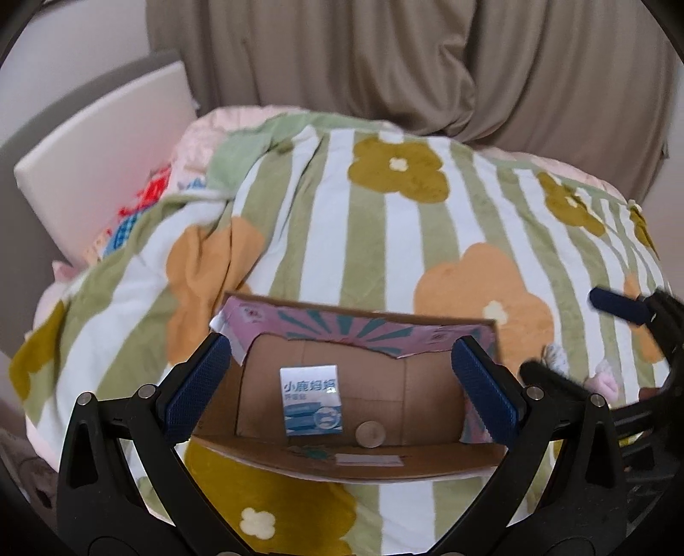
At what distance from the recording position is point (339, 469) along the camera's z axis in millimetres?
184

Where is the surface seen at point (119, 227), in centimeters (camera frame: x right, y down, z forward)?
(-48.3, -7.3, 41.4)

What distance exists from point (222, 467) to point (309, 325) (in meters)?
0.228

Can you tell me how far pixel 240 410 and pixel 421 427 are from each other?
0.762ft

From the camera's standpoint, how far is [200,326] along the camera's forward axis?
32.2 cm

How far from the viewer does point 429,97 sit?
0.664 metres

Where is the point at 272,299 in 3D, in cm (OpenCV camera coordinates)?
(-7.6, 4.1, 27.3)

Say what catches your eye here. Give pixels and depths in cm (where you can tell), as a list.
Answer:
- beige curtain (385, 64): 64.1 cm
- white-and-blue pack (311, 406): 26.3 cm
- open cardboard box (364, 332): 29.5 cm
- flowered blanket (325, 205): 49.5 cm
- white padded headboard (98, 171)

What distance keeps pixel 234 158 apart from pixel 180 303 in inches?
13.36

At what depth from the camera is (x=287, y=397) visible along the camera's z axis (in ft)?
0.870

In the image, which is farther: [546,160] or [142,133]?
[546,160]

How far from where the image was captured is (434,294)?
39.8cm

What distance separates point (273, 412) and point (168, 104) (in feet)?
2.897

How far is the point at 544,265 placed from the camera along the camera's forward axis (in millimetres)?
429

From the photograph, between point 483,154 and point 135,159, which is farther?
point 483,154

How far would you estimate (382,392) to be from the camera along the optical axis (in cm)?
30.3

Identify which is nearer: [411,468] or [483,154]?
[411,468]

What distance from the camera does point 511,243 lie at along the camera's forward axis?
46.8cm
